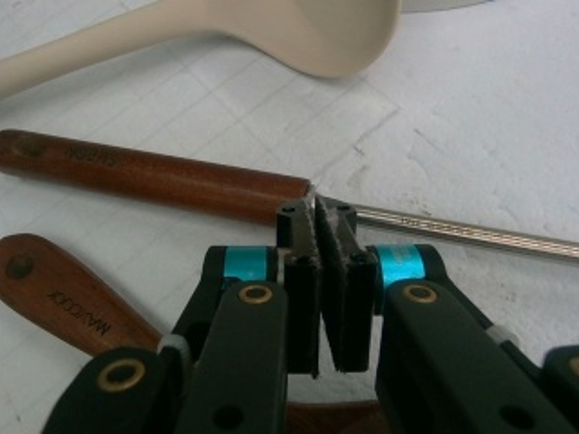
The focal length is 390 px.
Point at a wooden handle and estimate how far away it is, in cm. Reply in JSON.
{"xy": [151, 178], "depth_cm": 13.4}
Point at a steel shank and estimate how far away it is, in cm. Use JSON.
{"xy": [503, 237], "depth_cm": 12.3}
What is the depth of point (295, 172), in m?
0.144
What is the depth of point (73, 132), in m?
0.165
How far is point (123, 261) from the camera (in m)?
0.139
